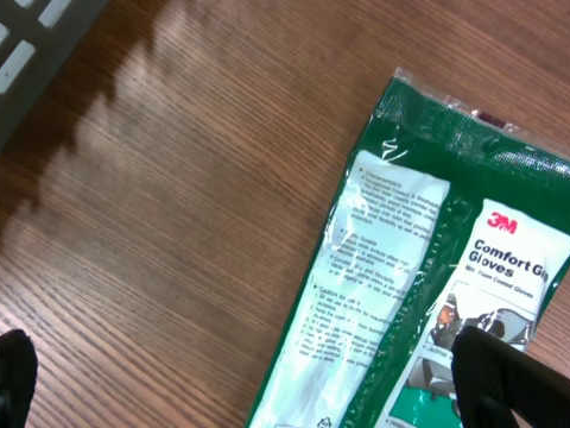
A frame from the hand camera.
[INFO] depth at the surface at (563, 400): 6.5 centimetres.
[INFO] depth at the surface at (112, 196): 21.2 centimetres.
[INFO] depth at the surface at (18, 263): 20.9 centimetres.
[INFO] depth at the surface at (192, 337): 22.0 centimetres.
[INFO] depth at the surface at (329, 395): 21.7 centimetres.
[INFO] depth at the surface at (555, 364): 23.9 centimetres.
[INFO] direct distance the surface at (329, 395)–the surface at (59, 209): 18.5 centimetres.
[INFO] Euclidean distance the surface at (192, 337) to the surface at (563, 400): 18.8 centimetres.
